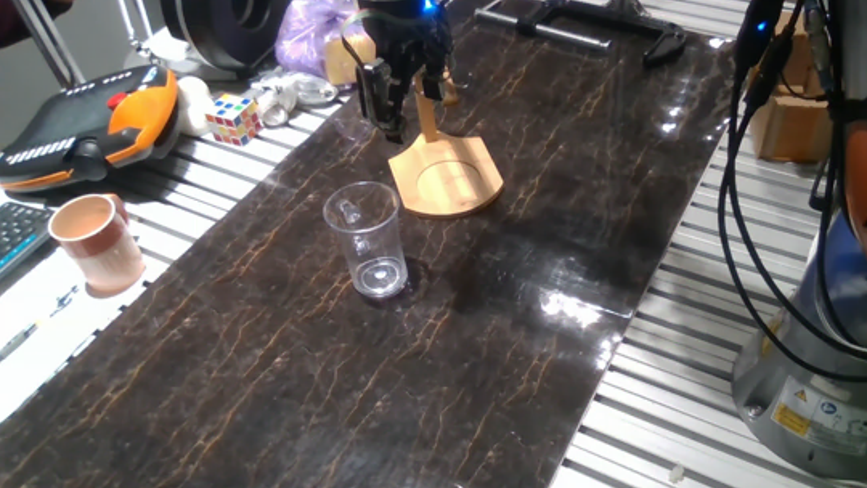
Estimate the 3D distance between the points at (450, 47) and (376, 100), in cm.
13.8
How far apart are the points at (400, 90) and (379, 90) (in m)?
0.032
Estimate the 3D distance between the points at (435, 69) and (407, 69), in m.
0.081
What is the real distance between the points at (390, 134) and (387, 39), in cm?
10.4
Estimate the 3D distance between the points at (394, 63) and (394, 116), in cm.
5.5
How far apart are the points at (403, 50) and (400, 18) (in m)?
0.048
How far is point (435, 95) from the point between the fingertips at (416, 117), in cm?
4.3
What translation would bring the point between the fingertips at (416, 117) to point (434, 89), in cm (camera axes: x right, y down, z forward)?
1.8, -3.7, 1.6
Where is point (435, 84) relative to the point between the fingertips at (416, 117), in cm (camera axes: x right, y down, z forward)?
2.1, -4.0, 1.0
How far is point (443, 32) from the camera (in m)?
0.804
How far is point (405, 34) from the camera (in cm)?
71.5
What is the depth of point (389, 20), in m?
0.703
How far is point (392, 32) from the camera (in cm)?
71.3
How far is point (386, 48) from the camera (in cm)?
72.7
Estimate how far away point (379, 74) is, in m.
0.719
